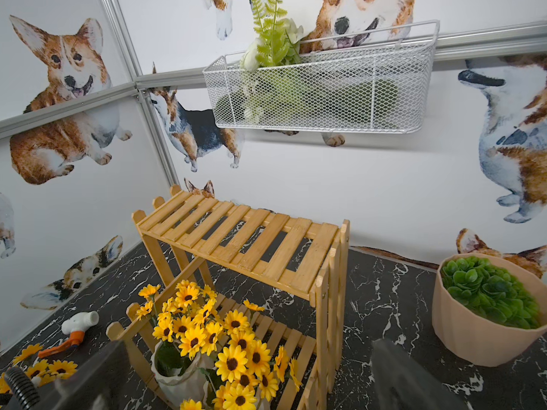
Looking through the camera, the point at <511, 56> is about 405 millimeters away.
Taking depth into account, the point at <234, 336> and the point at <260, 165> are 485 millimeters apart.
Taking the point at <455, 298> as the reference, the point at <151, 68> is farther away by 312 millimeters.
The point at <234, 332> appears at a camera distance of 320 millimeters.
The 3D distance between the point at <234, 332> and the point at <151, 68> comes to 752 millimeters.
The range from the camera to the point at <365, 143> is 564 millimeters.
